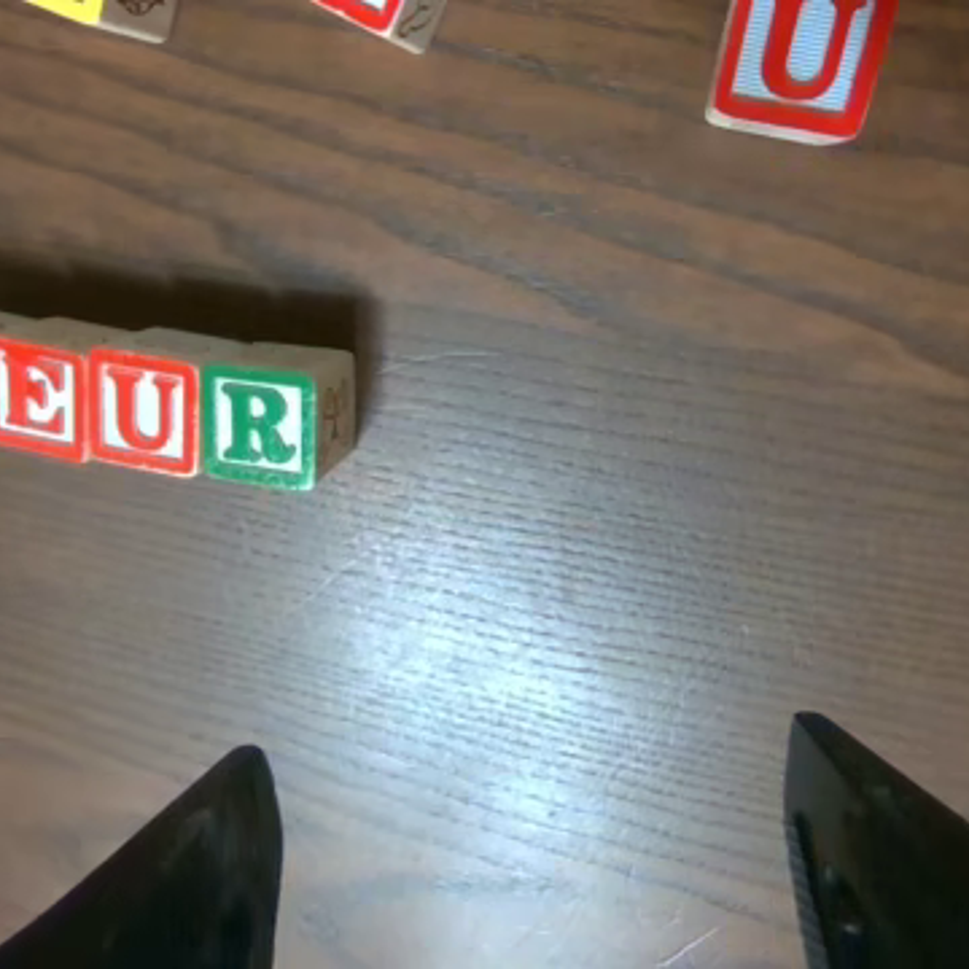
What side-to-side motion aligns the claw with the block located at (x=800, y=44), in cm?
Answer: 5.7 centimetres to the right.
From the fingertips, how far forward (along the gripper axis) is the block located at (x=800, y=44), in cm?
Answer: 11.8 centimetres.
